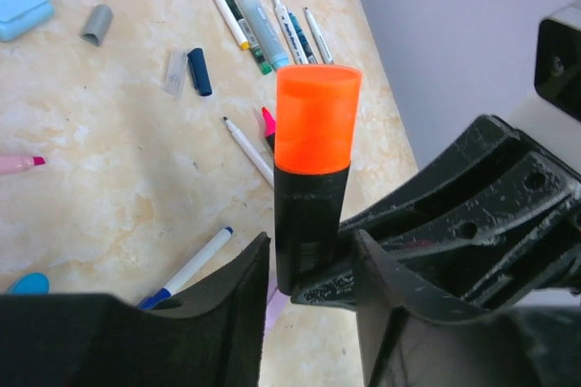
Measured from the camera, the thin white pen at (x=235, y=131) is 32.1 centimeters away.
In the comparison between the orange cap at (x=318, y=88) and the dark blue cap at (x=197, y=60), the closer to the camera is the orange cap.
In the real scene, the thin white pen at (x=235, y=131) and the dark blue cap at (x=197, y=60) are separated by 6.9 centimeters, point to point.
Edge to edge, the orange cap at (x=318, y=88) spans 2.7 centimeters.
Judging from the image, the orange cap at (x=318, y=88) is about 3.9 centimeters long.
